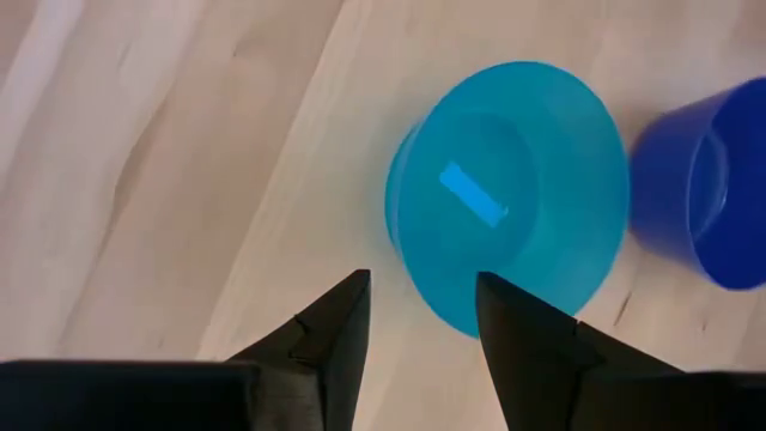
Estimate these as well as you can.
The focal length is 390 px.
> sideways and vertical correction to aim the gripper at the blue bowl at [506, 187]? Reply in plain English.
Pointing the fingers straight at the blue bowl at [506, 187] calls for a shift of 2.2 in right and 0.0 in up.
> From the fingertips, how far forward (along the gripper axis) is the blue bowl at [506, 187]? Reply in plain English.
For the fingertips to be even with the blue bowl at [506, 187], the arm must advance 4.2 in.
